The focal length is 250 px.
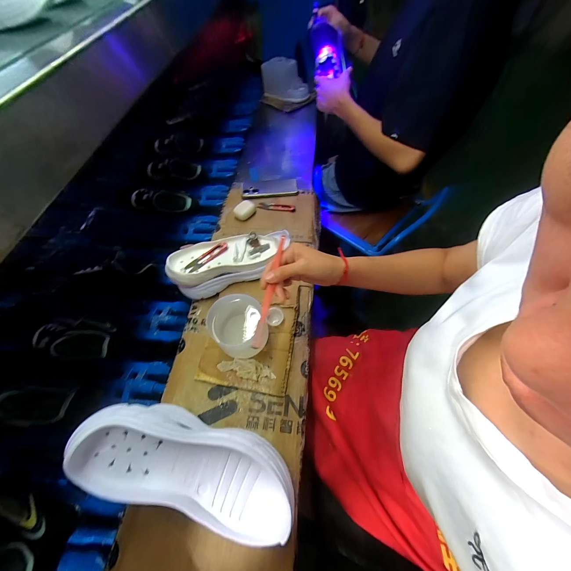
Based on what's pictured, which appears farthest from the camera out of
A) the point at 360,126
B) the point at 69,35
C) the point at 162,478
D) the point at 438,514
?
the point at 360,126

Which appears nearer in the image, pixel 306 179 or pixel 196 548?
pixel 196 548

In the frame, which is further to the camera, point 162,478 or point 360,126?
point 360,126

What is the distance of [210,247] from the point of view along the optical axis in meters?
0.516

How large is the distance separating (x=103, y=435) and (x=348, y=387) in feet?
1.249

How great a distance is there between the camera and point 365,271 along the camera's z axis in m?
0.389

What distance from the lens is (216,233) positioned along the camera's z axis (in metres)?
0.632

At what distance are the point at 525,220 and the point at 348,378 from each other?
0.364 metres

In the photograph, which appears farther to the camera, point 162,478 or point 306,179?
point 306,179

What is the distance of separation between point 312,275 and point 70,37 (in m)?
0.531

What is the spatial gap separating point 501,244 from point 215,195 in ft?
2.379

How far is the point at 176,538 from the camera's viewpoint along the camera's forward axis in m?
0.341

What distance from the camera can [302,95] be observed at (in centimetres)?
100.4

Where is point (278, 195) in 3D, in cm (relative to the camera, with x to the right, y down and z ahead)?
(-2.0, -24.8, 68.0)

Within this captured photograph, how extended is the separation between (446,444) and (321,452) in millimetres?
298

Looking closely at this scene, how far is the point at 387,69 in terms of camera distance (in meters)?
0.564

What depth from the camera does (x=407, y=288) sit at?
16.32 inches

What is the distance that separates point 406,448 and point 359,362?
9.48 inches

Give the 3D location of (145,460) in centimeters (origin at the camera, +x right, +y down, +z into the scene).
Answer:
(-15.9, 19.8, 27.9)

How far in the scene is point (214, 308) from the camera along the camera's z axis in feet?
1.395

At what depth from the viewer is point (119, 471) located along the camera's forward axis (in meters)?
0.269

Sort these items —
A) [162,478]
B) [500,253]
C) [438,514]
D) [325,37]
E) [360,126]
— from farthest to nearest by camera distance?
[325,37]
[360,126]
[162,478]
[500,253]
[438,514]

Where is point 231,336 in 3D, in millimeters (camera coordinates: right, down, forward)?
(-101, 94, 458)
